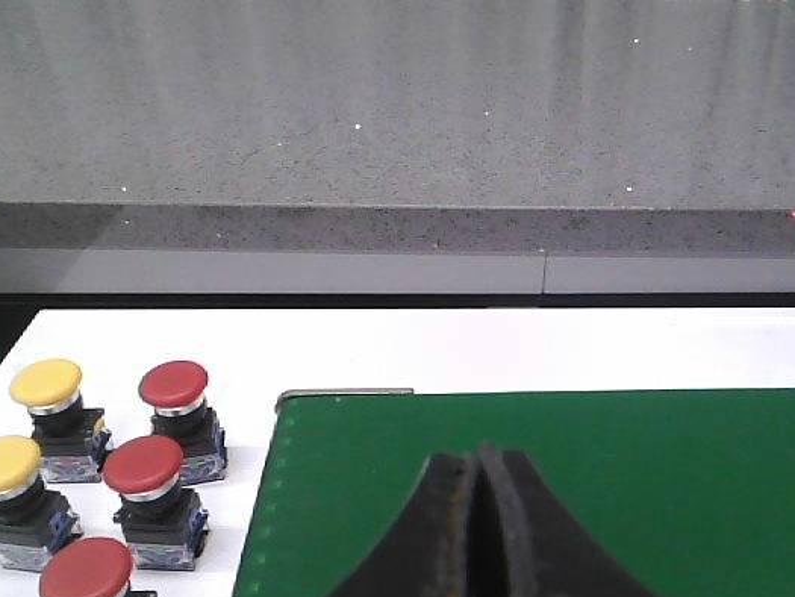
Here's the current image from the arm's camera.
gripper-closest of the red button at (x=88, y=571) and the yellow button at (x=49, y=382) = The red button
